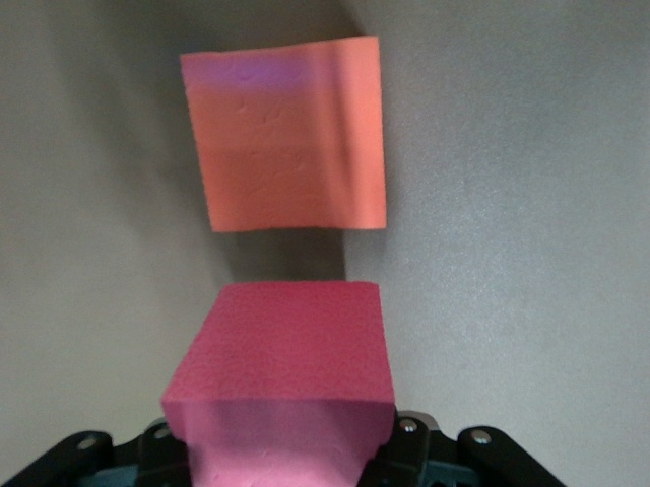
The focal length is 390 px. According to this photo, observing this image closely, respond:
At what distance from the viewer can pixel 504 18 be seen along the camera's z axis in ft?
0.521

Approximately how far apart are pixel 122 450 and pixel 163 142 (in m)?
0.138

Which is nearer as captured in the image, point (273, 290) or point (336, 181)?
point (336, 181)

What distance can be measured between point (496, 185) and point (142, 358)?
22.3cm

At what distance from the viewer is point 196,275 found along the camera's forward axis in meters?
0.216

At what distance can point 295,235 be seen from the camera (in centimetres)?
20.0

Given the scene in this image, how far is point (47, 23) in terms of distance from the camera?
0.178 m

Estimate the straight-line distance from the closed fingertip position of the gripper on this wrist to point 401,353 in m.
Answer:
0.076

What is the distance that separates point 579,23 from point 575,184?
0.216 ft

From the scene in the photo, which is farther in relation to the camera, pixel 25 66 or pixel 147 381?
pixel 147 381

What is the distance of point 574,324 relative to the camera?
0.202 meters

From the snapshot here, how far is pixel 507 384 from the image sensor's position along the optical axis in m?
0.219

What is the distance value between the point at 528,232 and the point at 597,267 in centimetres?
3.9

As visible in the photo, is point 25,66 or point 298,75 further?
point 25,66

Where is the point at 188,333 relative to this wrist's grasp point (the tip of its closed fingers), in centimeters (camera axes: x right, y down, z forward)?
(-7.1, -0.8, 6.6)

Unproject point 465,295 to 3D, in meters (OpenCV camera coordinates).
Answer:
(0.071, 0.026, 0.203)

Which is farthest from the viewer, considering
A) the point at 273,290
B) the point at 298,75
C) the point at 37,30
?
the point at 37,30

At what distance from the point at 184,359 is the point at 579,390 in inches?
8.36

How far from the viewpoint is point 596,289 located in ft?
0.636

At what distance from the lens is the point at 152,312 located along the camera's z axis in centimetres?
22.7

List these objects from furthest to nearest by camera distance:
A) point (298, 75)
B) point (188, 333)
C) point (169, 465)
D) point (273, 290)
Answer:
1. point (188, 333)
2. point (273, 290)
3. point (298, 75)
4. point (169, 465)

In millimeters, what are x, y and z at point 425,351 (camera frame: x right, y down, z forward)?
(54, 59, 217)

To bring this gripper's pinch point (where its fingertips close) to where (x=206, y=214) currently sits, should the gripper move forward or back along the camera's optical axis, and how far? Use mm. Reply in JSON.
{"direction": "forward", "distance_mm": 38}

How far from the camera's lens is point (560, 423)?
225 mm

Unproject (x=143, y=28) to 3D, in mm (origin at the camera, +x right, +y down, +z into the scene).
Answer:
(-82, -97, 175)

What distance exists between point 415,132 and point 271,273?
101 mm

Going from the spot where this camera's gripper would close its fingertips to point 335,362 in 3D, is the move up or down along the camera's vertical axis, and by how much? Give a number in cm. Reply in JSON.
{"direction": "up", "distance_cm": 2.5}
